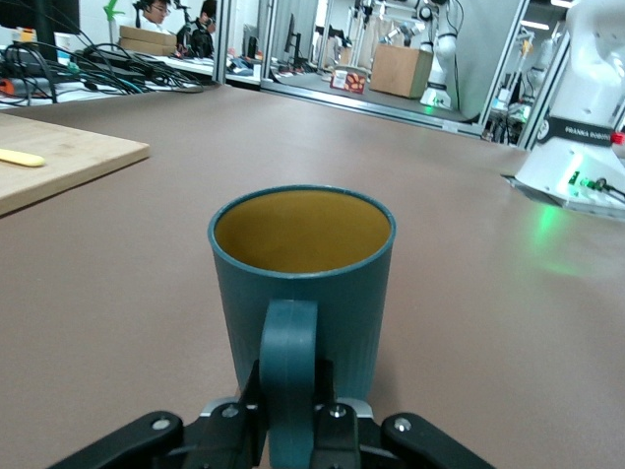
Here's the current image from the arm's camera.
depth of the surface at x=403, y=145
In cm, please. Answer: 99 cm
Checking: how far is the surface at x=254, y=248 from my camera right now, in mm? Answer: 186 mm
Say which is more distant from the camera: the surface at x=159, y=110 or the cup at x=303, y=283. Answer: the surface at x=159, y=110
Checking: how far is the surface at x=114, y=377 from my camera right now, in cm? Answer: 20 cm
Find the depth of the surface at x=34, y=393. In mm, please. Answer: 185 mm
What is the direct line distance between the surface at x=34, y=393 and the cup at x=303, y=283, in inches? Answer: 6 in
